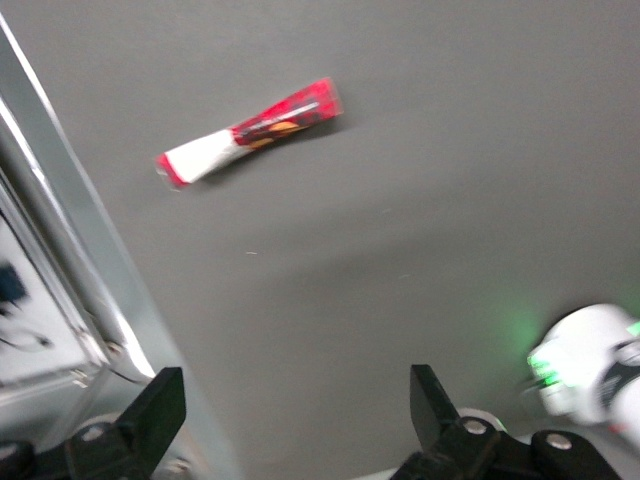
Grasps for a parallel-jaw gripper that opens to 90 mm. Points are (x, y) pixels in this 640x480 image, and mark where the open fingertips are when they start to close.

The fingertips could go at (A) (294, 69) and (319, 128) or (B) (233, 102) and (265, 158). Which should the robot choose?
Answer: B

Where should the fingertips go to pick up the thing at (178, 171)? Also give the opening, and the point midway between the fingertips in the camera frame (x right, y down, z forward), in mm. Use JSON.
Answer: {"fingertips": [[238, 113], [257, 152]], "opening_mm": 47, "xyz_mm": [-85, -127, 436]}

